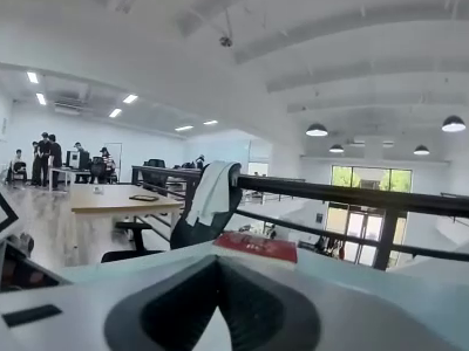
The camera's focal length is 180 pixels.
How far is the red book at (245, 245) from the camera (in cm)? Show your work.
Actual size ≈ 26.7 cm
Endpoints: (216, 240), (296, 255)
Size in the image = √((296 − 216)² + (255 − 240)²) = 81 px
Distance from the camera = focal length × actual size / size in the image = 180 × 26.7 / 81 = 59.3 cm
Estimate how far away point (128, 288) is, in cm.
33.3
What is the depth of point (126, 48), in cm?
231.3
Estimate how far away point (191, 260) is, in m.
0.526
